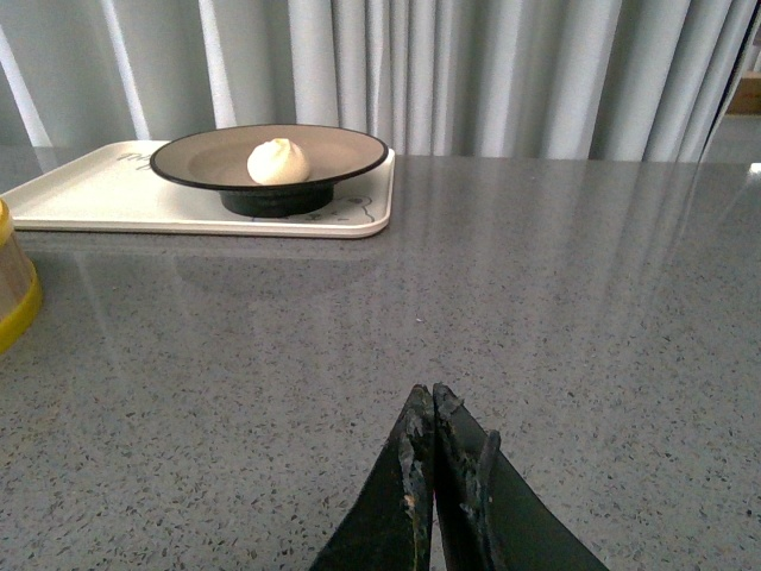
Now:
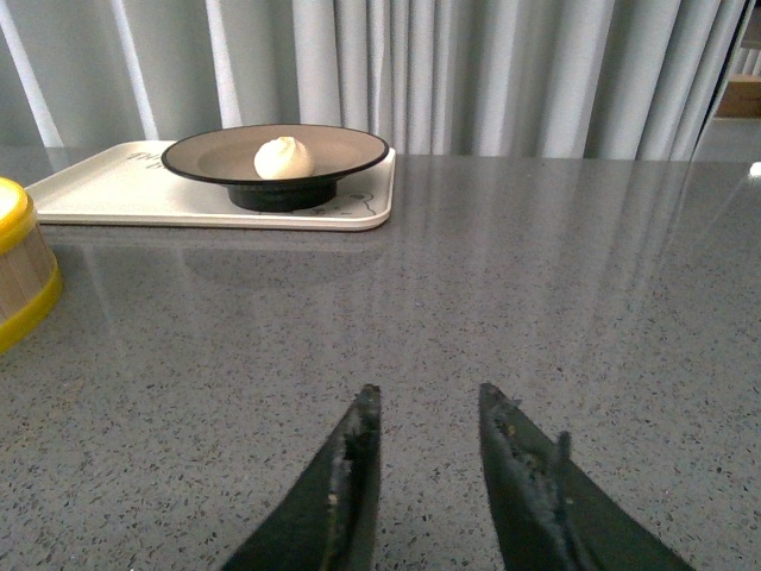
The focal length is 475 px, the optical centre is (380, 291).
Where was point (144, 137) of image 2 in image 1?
[135, 137]
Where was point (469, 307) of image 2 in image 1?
[472, 323]
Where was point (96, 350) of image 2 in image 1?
[75, 372]
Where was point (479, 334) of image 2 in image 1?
[484, 354]
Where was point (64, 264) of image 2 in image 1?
[45, 275]
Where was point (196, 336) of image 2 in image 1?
[182, 356]
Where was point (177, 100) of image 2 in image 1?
[170, 99]
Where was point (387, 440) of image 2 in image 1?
hidden
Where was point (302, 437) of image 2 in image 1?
[294, 473]
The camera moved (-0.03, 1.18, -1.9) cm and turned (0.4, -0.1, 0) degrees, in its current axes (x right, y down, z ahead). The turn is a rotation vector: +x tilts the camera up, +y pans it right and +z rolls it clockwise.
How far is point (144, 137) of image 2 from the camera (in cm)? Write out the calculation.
Match in image 1: (135, 137)
Lens distortion: small
Without the rotation = (135, 137) rotated by (-0.4, 0.1, 0) degrees = (137, 141)
Parallax in x = 137 - 144 = -7 px, too small to triangulate
Estimated depth ≈ 70.4 cm
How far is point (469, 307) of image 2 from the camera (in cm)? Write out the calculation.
Match in image 1: (472, 323)
Lens distortion: small
Without the rotation = (472, 323) rotated by (-0.4, 0.1, 0) degrees = (473, 326)
Parallax in y = 326 - 307 = 19 px
Pixels from centre = 326 - 291 = 35 px
Depth = (focal length · move down - pixels from centre · move ahead) / parallax = (475 · 1.18 - 35 · (-1.9)) / 19 = (560.5 - (-66.5)) / 19 = 627 / 19 = 33.0 cm
